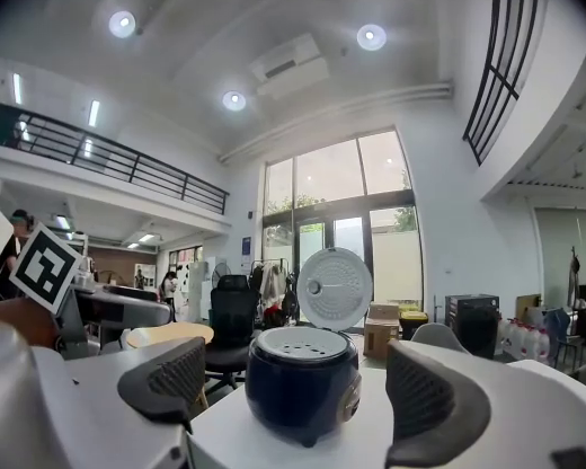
Operator: Quick check: how far is the point at (415, 186) from the point at (385, 236) in meters? Round it.
Robot: 1.5
Operator: Quick check: how far is the point at (275, 293) from the point at (151, 182) in meters? Round it.
Robot: 5.1
Operator: Quick check: how far is the point at (147, 185) from the point at (313, 170) in meters? Round it.
Robot: 5.4
Operator: Depth reading at the point at (404, 170) in meters? Round it.
Robot: 4.3
Operator: Would you say the point at (415, 186) lies more than 3 m from where the camera is? (Y/N)
Robot: Y.
